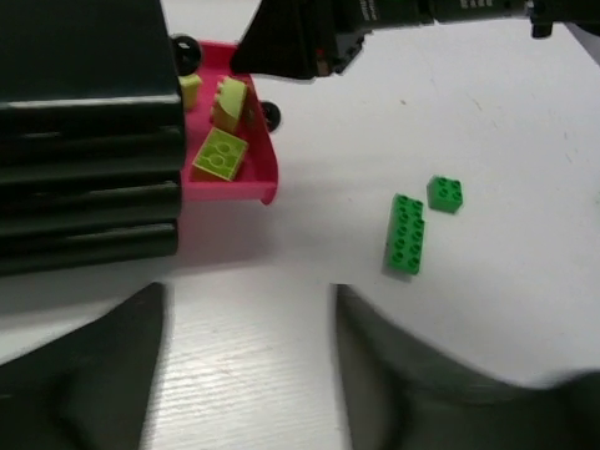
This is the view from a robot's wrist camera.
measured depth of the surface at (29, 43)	288 mm
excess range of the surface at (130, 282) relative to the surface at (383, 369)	331 mm
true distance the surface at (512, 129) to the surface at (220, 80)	403 mm
